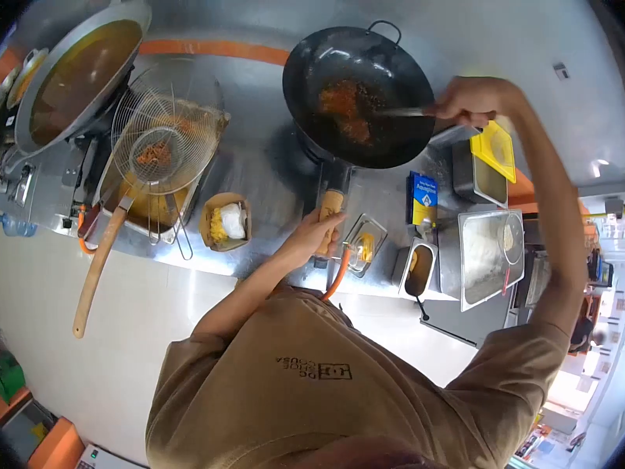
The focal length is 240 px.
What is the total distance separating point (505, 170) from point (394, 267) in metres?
0.655

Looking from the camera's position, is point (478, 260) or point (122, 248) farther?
point (478, 260)

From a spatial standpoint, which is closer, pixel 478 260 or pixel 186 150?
pixel 186 150

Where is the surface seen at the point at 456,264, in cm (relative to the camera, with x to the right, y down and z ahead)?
(49.0, 10.1, 70.5)

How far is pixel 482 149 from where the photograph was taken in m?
0.698

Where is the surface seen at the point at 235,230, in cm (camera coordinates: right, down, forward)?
(-18.0, -1.0, 54.4)

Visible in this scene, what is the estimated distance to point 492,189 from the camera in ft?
2.787

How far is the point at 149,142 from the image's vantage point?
0.460 metres

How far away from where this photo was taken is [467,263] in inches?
32.35

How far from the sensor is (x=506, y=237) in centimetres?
80.5

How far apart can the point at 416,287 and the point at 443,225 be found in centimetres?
25.2

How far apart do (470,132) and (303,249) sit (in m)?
0.739

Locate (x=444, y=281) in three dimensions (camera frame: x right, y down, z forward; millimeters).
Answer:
(476, 169, 762)

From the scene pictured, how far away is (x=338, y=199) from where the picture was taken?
46.5 cm

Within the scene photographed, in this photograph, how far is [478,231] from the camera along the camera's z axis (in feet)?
2.789

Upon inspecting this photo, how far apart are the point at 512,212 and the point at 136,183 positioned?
1.390 m

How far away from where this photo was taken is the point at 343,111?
0.570 m

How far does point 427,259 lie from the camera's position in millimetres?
682

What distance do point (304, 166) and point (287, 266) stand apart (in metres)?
0.372

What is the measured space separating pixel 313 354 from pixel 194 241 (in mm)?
486
